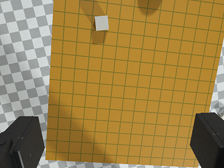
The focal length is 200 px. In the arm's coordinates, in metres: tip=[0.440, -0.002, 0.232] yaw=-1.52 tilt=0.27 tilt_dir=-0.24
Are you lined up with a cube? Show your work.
Cube: at (101, 22)
Going straight down, the gripper lands at: (102, 74)
Error right in the picture ≈ 0.000 m
Error up in the picture ≈ 0.081 m
Picture right, in the arm's axes = (cos(yaw), sin(yaw)) = (cos(-1.52), sin(-1.52)) = (0.051, -0.999)
Picture up, in the arm's axes = (-sin(yaw), cos(yaw)) = (0.999, 0.051)
Move = error right · picture right + error up · picture up = 0.000 · (0.051, -0.999) + 0.081 · (0.999, 0.051) = (0.081, 0.004) m
Goal = tip + move = (0.440, -0.002) + (0.081, 0.004) = (0.521, 0.002) m
Length of the move = √(0.081² + 0.004²) = 0.081 m
Lined up (within 0.02 m)? 0.081 ≥ 0.02, so no
